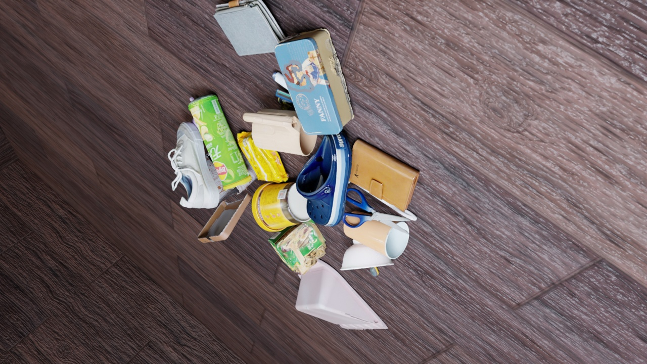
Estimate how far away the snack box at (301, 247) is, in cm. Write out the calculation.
Edge pixels: (278, 232), (305, 273)
Actual size across the line of sight ≈ 12.6 cm
Size in pixels = √((305 − 278)² + (273 − 232)²) = 49 px
Focal length ≈ 460 px
Depth = focal length × actual size / size in pixels = 460 × 12.6 / 49 = 118.3 cm
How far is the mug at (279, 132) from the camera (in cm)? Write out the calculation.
Edge pixels: (251, 125), (317, 136)
Actual size across the line of sight ≈ 12.6 cm
Size in pixels = √((317 − 251)² + (136 − 125)²) = 67 px
Depth = focal length × actual size / size in pixels = 460 × 12.6 / 67 = 86.5 cm
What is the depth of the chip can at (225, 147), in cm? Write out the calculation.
Edge pixels: (200, 96), (239, 185)
Actual size across the line of sight ≈ 22.4 cm
Size in pixels = √((239 − 200)² + (185 − 96)²) = 97 px
Depth = focal length × actual size / size in pixels = 460 × 22.4 / 97 = 106.2 cm
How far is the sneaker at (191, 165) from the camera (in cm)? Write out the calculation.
Edge pixels: (180, 123), (216, 207)
Actual size across the line of sight ≈ 21.5 cm
Size in pixels = √((216 − 180)² + (207 − 123)²) = 91 px
Depth = focal length × actual size / size in pixels = 460 × 21.5 / 91 = 108.7 cm
